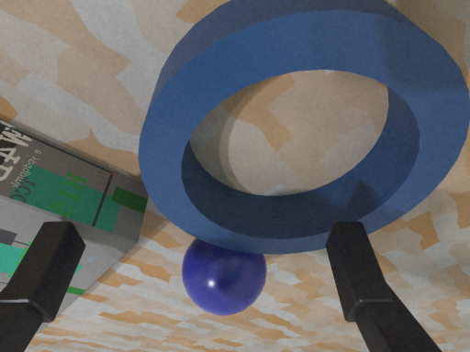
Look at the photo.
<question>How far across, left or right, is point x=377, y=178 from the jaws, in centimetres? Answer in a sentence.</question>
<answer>The TCP must translate sideways to align with point x=377, y=178, by 6.6 cm right.</answer>
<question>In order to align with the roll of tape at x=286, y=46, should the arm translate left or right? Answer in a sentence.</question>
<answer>The lateral correction needed for the roll of tape at x=286, y=46 is to the right.</answer>
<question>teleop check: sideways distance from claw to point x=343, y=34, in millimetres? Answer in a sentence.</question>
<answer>For the fingers to line up with point x=343, y=34, the hand should shift 34 mm right.</answer>
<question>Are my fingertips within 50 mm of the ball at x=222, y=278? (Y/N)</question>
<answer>Y</answer>
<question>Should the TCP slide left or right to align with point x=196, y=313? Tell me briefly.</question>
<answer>To center on point x=196, y=313, the arm must translate left.</answer>
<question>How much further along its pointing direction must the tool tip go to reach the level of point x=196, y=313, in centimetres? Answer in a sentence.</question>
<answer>In the pointing direction, the distance still to close between the jaws and point x=196, y=313 is 4.4 cm.</answer>
